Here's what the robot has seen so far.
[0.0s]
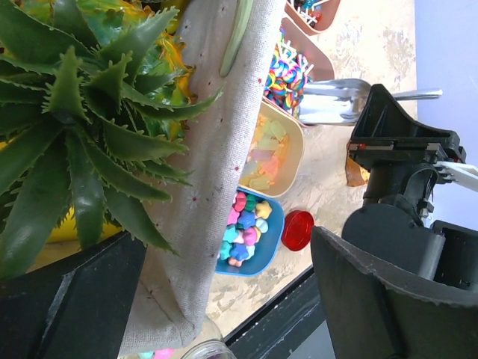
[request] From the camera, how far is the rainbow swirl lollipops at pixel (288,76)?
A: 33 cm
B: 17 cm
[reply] A
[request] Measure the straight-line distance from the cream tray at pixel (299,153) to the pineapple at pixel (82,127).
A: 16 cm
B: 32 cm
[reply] B
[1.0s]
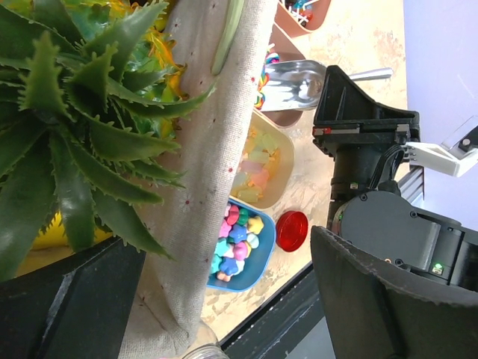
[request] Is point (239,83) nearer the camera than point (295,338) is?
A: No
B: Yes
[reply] B
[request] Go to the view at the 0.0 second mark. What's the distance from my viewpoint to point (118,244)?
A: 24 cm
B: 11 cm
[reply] B
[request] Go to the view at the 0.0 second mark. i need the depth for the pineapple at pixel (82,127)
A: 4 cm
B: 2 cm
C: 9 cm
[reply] C
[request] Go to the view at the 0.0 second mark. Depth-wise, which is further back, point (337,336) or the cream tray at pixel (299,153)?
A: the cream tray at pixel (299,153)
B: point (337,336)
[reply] A
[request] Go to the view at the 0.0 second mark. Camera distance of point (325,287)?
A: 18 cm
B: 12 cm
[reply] B
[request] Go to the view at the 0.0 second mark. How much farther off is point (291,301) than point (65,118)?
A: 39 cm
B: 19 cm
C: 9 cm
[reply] A
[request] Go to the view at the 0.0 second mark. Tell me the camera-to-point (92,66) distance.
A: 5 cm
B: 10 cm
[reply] B
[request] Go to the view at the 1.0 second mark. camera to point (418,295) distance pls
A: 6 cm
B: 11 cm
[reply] A
